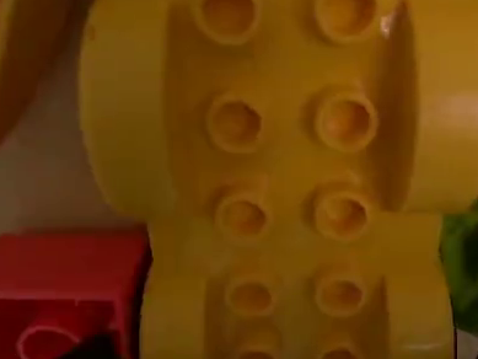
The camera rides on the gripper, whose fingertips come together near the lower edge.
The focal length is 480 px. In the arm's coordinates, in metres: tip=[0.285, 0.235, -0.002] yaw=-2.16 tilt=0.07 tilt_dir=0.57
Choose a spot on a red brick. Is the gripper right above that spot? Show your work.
Red brick: pixel (59, 269)
Spot straight below the gripper: (304, 355)
Error right in the picture ≈ -0.044 m
Error up in the picture ≈ 0.020 m
Picture right, in the arm's axes = (cos(yaw), sin(yaw)) = (cos(-2.16), sin(-2.16)) = (-0.556, -0.831)
Picture up, in the arm's axes = (-sin(yaw), cos(yaw)) = (0.831, -0.556)
Move = error right * picture right + error up * picture up = -0.044 * (-0.556, -0.831) + 0.020 * (0.831, -0.556) = (0.041, 0.025) m
Goal = tip + move = (0.285, 0.235) + (0.041, 0.025) = (0.326, 0.260) m
Distance to move = sqrt(0.041^2 + 0.025^2) = 0.048 m
Lined up (within 0.02 m)? 0.048 >= 0.02, so no
